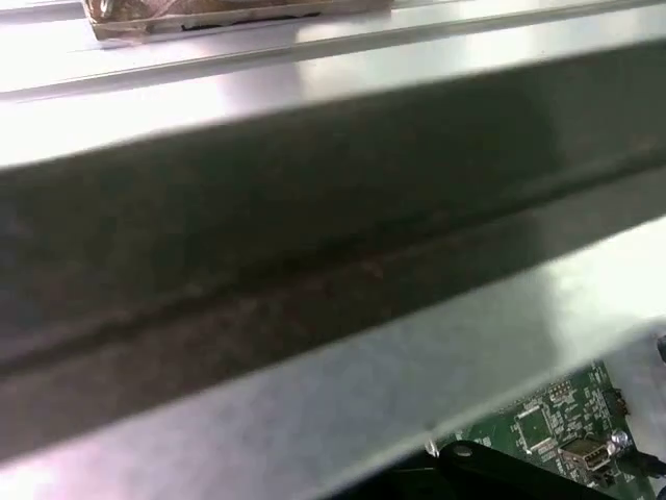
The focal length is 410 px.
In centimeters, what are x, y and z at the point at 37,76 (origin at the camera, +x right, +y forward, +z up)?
(-12.9, 18.0, 7.9)

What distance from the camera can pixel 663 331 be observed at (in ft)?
0.75

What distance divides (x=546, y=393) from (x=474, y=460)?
11.0 cm

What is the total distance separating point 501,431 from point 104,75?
0.24 m

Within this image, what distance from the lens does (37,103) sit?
6.99 inches

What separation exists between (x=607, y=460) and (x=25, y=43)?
1.040 ft

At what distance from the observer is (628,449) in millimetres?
197

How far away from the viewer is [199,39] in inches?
7.93

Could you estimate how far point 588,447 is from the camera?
0.18m

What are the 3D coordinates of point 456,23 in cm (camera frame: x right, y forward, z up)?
(7.3, 23.8, 13.5)

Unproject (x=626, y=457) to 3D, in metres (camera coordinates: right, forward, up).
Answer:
(0.142, 0.196, -0.097)

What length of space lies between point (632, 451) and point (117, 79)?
11.78 inches

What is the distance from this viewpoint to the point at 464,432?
0.18 meters

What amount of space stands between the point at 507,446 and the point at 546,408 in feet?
0.09

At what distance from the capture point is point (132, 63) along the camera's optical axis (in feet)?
0.63

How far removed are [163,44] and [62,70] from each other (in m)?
0.05

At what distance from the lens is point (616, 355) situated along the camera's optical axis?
222 millimetres

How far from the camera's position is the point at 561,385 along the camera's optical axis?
0.637 ft
